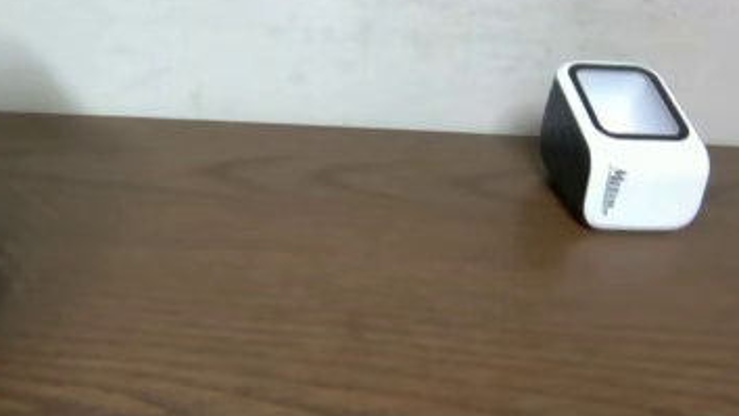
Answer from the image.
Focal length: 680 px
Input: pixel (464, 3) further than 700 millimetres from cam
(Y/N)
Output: N
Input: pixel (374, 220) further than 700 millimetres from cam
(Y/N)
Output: N
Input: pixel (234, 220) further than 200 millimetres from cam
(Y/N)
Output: Y
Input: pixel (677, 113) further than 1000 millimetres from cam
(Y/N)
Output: N
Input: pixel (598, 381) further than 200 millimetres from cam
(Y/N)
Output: Y
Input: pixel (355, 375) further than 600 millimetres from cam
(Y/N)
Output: N
